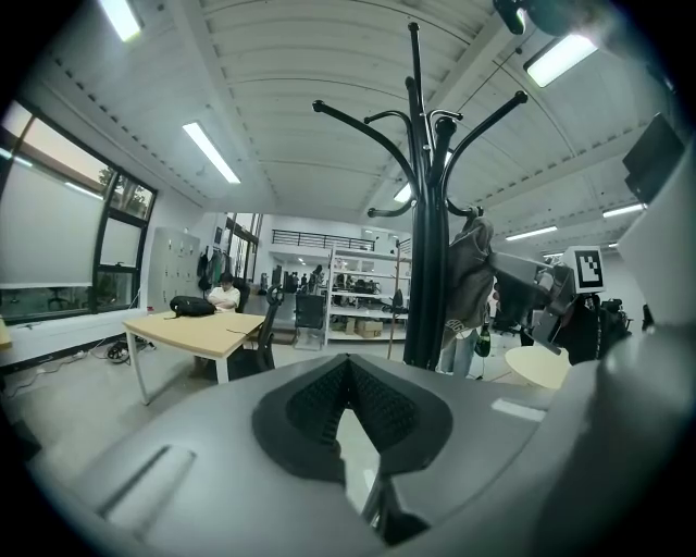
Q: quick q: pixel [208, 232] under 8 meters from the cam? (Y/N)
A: Y
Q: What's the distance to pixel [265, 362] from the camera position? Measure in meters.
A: 1.149 meters
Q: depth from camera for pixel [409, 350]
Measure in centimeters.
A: 22.4 centimeters
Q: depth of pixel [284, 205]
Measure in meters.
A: 3.321 meters
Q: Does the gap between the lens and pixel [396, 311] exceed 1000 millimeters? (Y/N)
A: Y
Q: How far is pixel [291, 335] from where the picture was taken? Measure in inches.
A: 117.0 inches
